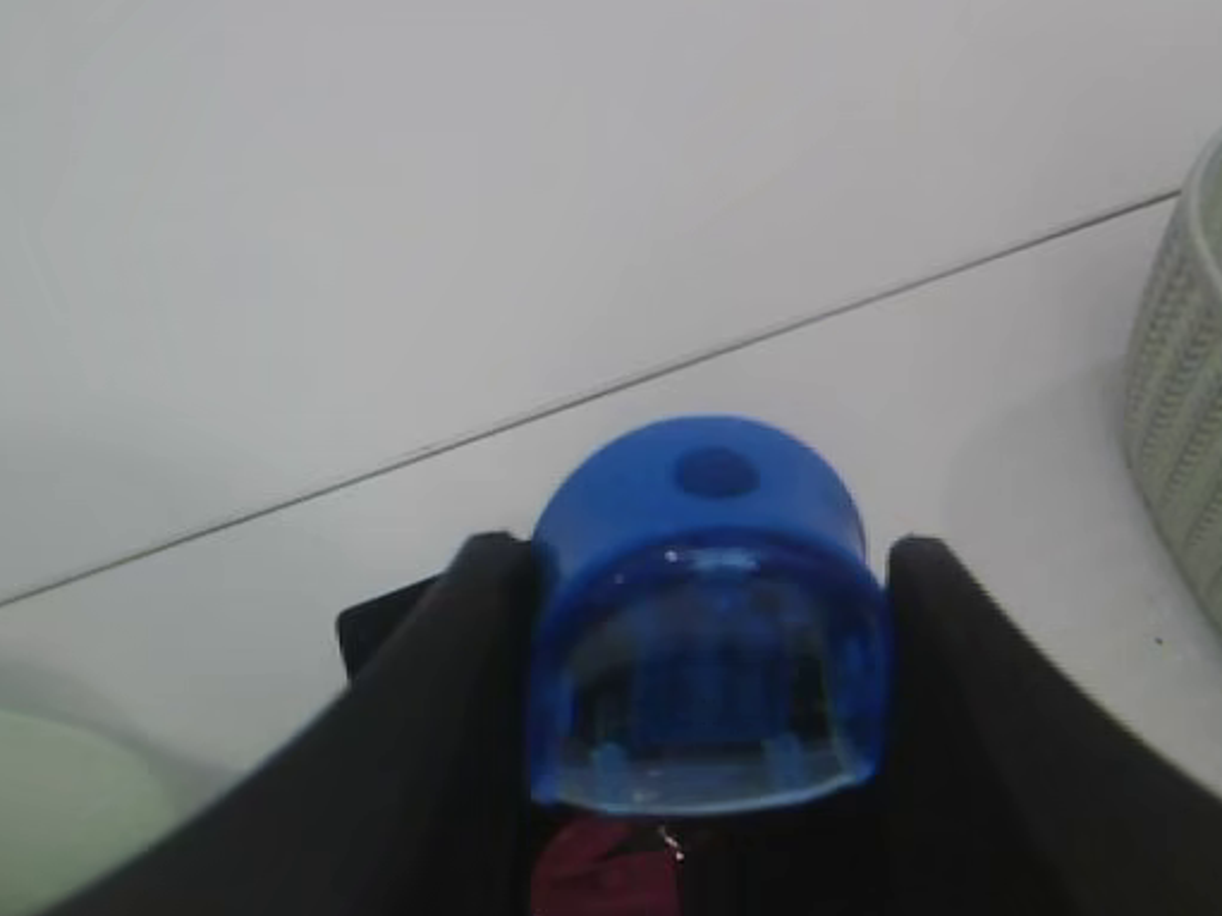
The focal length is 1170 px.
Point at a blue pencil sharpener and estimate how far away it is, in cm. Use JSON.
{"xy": [713, 630], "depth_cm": 10.4}
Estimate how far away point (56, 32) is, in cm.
38.2
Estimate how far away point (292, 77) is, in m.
0.372
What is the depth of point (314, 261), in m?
0.336
